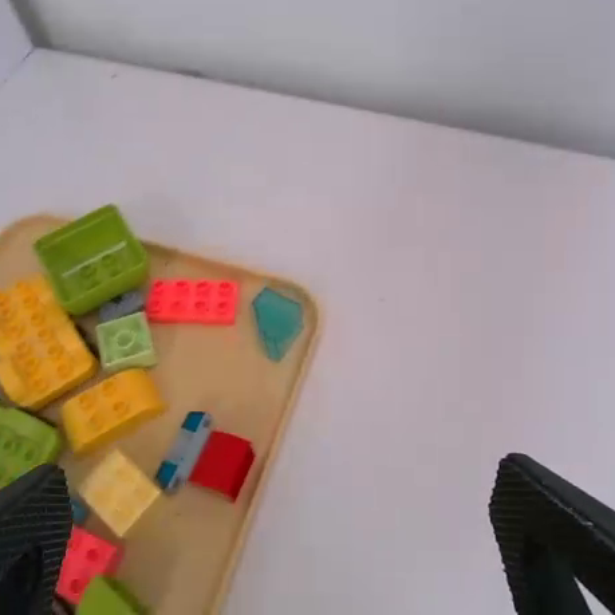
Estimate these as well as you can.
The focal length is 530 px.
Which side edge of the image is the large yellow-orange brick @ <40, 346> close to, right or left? left
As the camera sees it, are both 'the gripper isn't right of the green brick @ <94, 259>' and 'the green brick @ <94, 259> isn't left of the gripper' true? no
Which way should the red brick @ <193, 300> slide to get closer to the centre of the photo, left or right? right
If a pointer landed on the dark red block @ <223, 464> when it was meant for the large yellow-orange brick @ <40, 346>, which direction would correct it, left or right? left
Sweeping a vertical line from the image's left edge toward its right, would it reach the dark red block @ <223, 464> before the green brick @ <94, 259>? no
